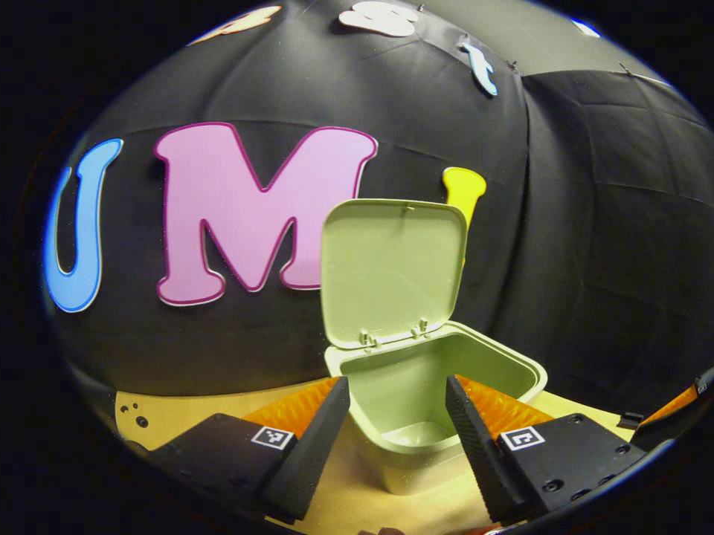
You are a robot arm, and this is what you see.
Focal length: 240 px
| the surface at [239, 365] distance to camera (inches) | 14.9 |
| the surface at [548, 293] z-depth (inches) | 27.4 |
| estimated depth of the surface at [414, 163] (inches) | 16.9 |
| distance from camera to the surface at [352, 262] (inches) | 10.1 |
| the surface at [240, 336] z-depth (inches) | 14.2 |
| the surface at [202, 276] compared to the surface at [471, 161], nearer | surface at [202, 276] |
